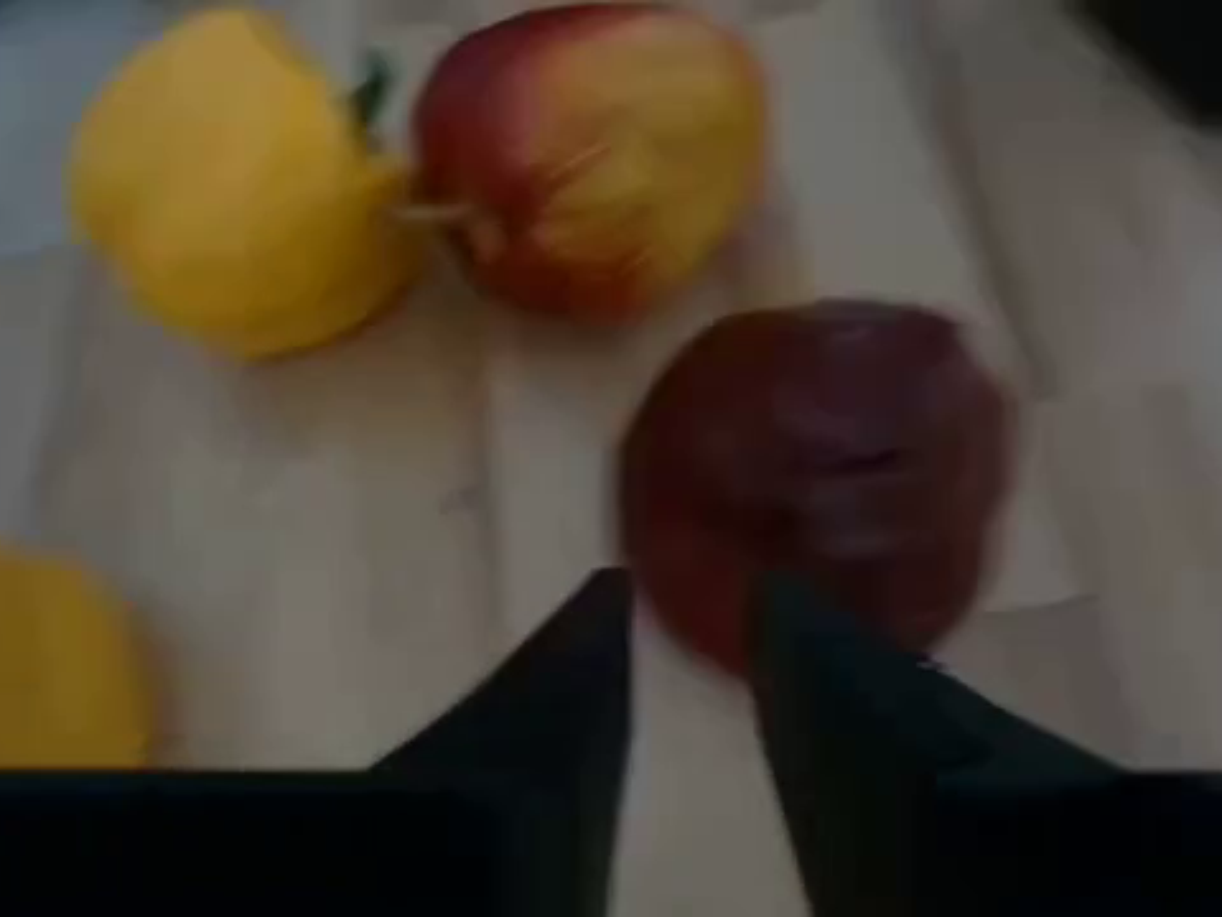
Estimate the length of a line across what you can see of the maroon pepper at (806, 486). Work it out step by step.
Real size ≈ 7.1 cm
Opposite edges: (618, 514), (1009, 456)
Size in pixels = sqrt((1009 - 618)^2 + (514 - 456)^2) = 395 px
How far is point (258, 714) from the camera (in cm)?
19.6
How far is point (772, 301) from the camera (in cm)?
22.3
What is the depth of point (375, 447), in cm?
22.1
